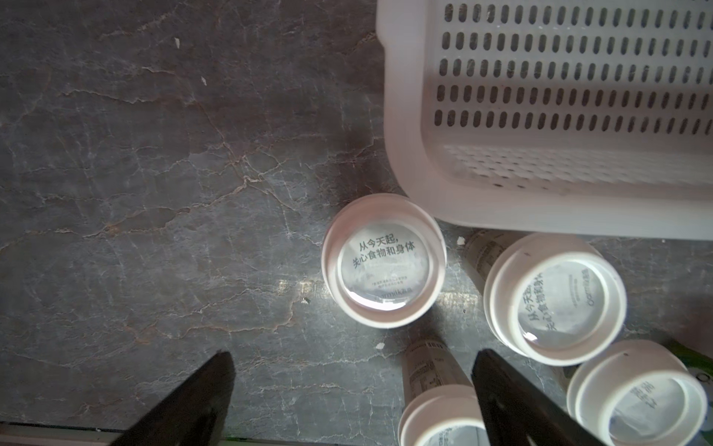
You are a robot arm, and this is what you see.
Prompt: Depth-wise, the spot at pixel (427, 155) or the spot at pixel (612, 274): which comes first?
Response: spot at pixel (427, 155)

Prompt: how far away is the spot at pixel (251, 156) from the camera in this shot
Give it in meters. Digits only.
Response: 0.198

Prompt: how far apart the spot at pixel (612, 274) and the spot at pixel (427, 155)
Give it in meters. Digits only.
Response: 0.122

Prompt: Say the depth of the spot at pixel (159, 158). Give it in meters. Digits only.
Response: 0.199

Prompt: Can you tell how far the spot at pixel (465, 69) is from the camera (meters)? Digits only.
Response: 0.180

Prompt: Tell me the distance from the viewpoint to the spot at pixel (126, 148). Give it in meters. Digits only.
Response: 0.197

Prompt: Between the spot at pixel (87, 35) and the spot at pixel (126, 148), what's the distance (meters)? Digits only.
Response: 0.076

